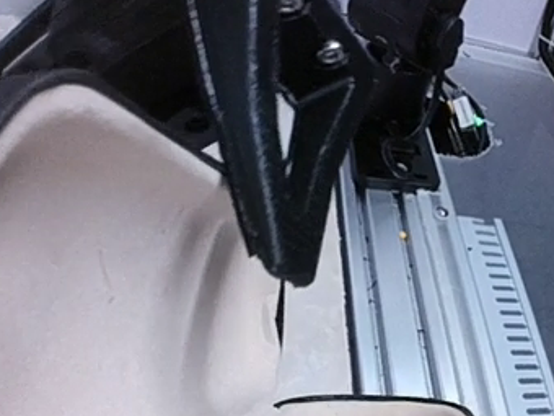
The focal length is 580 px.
Can you tell how far the surface at <41, 54> is from the camera? (in centimetres) Number only.
=> 14
Estimate how far from the lens the surface at <269, 8> is. (in centimetres) Number only.
=> 11
From where the camera stands, is the surface at <465, 75> or the surface at <395, 57> closer?
=> surface at <395, 57>
what is distance of the surface at <302, 46> to the camera
(in centimetres) Number only.
=> 14
